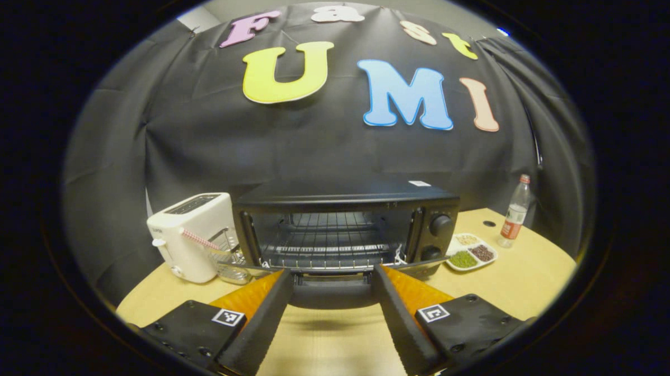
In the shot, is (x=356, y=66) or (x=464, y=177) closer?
(x=356, y=66)

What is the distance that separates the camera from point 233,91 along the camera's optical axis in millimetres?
477

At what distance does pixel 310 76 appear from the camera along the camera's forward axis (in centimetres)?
50.0

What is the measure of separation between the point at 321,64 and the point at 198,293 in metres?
0.838

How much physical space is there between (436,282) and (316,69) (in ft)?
2.533

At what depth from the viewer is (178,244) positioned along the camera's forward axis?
0.222 meters

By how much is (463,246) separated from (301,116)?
25.57 inches

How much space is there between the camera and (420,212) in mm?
242

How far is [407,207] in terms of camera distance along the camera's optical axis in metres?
0.236

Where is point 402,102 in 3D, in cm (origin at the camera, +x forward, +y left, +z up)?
(54.1, -24.5, 34.7)

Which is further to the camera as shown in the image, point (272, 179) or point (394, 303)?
point (272, 179)

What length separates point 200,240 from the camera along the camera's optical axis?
0.263m

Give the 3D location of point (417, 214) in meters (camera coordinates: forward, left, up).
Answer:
(0.243, -0.123, -0.044)

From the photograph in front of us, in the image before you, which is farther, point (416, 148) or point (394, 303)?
point (416, 148)

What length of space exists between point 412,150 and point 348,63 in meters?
0.435

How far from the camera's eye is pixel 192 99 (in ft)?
1.500

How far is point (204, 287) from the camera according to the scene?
0.258 metres

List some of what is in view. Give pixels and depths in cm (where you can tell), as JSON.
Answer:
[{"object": "electric oven", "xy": [346, 227]}, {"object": "white toaster", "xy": [192, 236], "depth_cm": 24.6}, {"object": "bottle", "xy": [515, 210]}, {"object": "wire rack", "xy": [326, 238]}]
